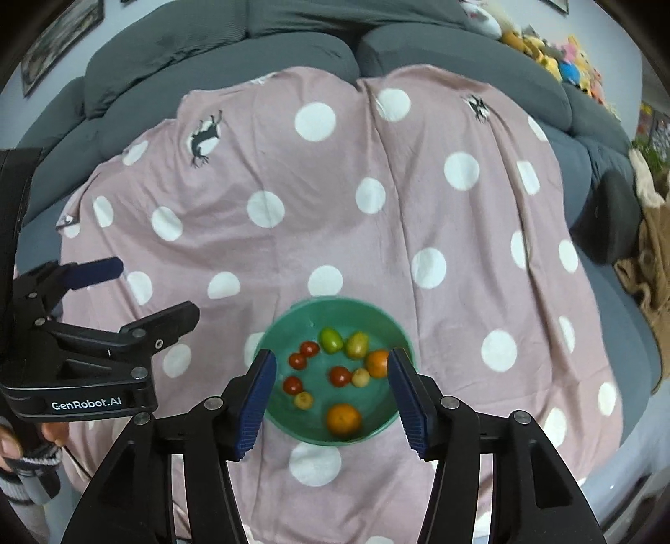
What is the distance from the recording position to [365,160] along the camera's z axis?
1.442 feet

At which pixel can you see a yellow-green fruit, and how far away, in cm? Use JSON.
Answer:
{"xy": [356, 344], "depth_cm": 37.1}

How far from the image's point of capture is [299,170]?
40.4cm

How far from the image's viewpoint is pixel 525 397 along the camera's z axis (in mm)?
294

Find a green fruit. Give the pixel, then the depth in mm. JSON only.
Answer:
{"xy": [329, 340], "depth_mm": 383}

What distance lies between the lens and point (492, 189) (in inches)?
14.68

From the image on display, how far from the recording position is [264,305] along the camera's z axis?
0.444 metres

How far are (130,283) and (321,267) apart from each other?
16.30 inches

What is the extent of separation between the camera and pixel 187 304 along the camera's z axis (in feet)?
0.428

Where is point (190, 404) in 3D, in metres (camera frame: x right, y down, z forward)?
(-0.236, 0.196, 0.348)

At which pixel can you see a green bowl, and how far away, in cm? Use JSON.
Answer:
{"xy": [289, 322], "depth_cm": 36.7}

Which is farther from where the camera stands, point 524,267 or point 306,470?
point 524,267

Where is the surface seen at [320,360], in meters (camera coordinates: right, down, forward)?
(-0.020, 0.115, 0.388)

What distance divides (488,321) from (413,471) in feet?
0.878

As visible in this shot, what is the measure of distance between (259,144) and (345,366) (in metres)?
0.384

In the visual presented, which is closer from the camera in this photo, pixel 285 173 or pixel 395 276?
pixel 285 173

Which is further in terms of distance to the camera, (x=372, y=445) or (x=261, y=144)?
(x=261, y=144)

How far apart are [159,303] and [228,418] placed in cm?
50.0

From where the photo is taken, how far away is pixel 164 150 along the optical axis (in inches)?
14.13

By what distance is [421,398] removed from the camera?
7.9 cm
